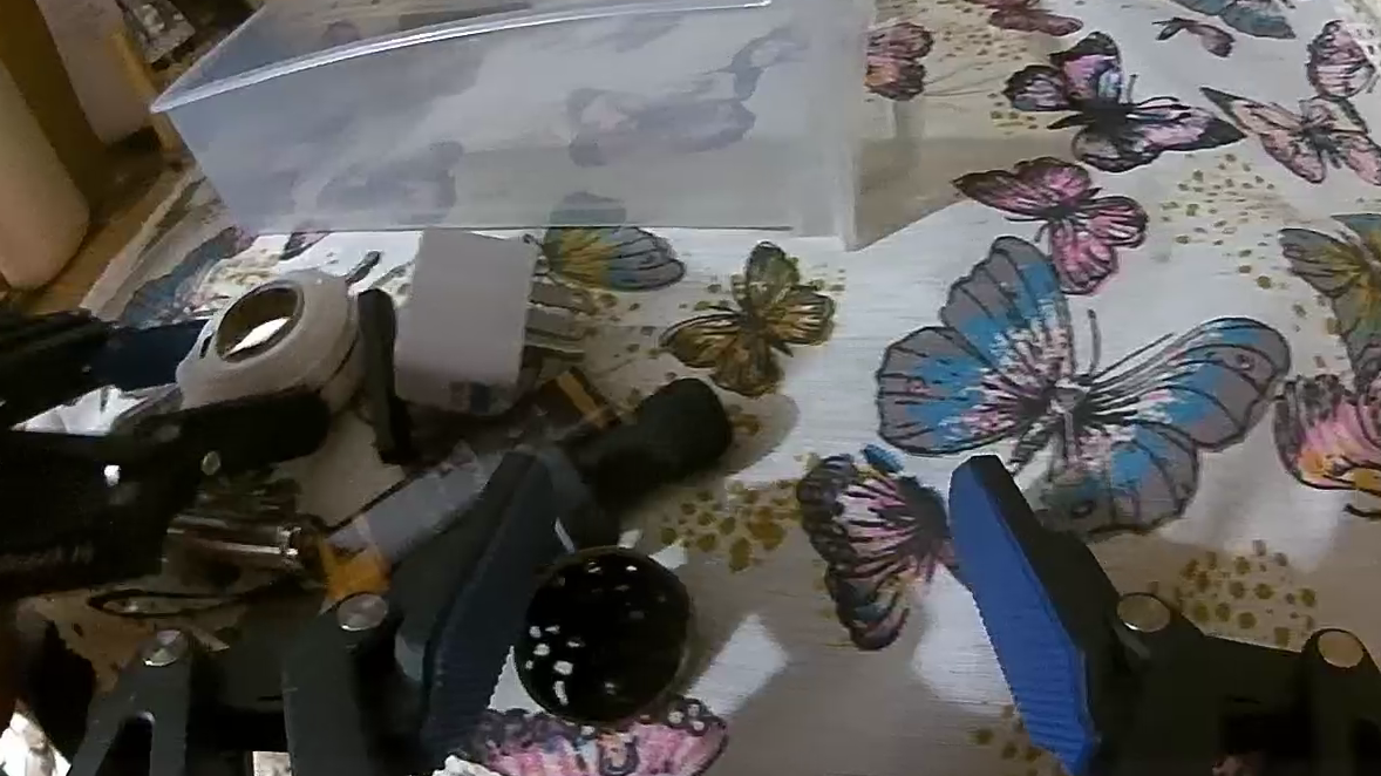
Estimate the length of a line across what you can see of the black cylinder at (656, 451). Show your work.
Actual size ≈ 1.8 cm
Endpoints: (634, 409), (674, 484)
Size in the image = √((674 − 634)² + (484 − 409)²) = 85 px
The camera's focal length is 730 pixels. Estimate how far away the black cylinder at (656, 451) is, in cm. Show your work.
Depth = focal length × actual size / size in the image = 730 × 1.8 / 85 = 15.5 cm
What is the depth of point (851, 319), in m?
0.173
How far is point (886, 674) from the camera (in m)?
0.113
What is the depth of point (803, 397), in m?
0.160
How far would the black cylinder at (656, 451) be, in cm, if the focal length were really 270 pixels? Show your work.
Depth = focal length × actual size / size in the image = 270 × 1.8 / 85 = 5.7 cm
